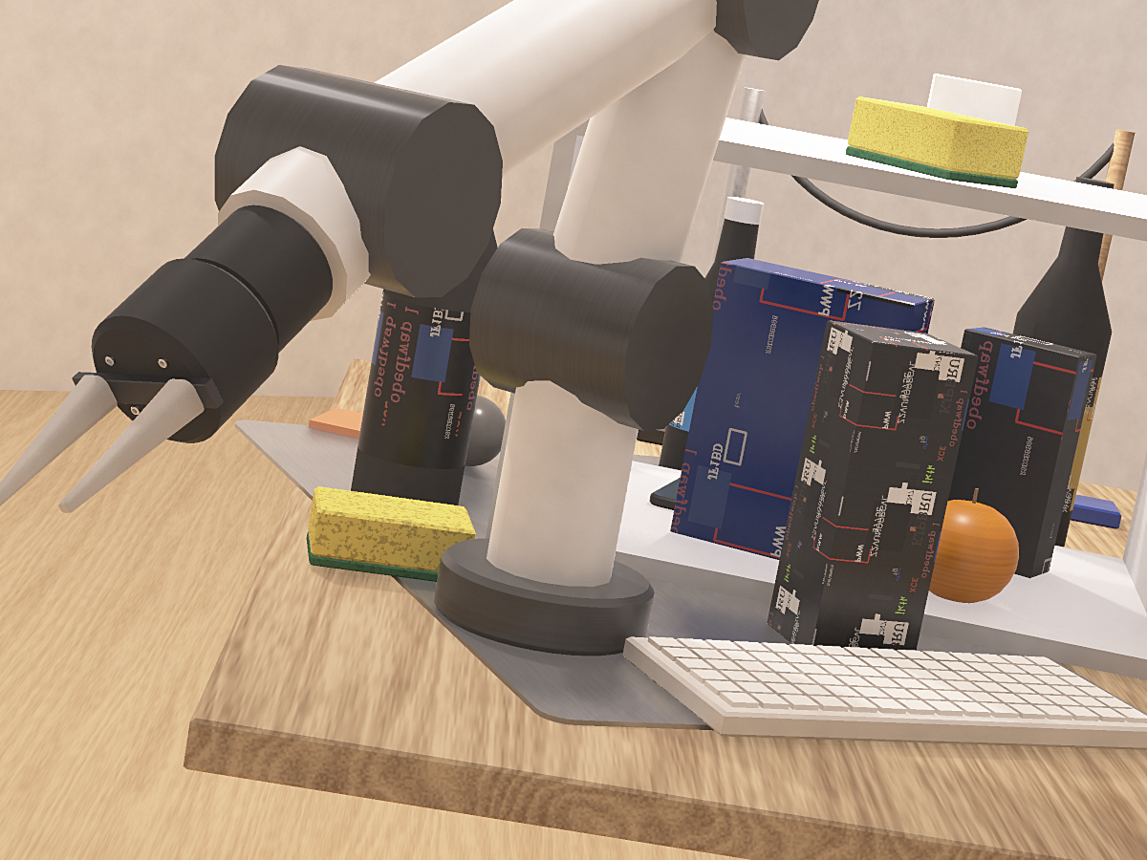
How far off is the point at (184,620) from whoever took this picture, in centimetres? Number only.
Answer: 348
Say the depth of the box located at (1022,435). (Unit: centimetres) Number only.
Answer: 172
What's the distance between the sponge located at (382,533) and the point at (1092,477), in centimetres? Number only.
Answer: 342
Is it the point at (594,221) or the point at (1092,477) that's farther from the camera?
Answer: point at (1092,477)
What's the camera-distance offset of the point at (103,790) beyond the point at (900,599), in centimetres? Number only.
Answer: 130
How far from the camera would you say the point at (873,669) is, in centimetres? Number only.
Answer: 139
Give me the depth of the keyboard located at (885,695). (Unit: centimetres) Number only.
Answer: 134
Depth estimate for the sponge located at (382,533), please. (Unit: centimetres) Number only.
Answer: 147
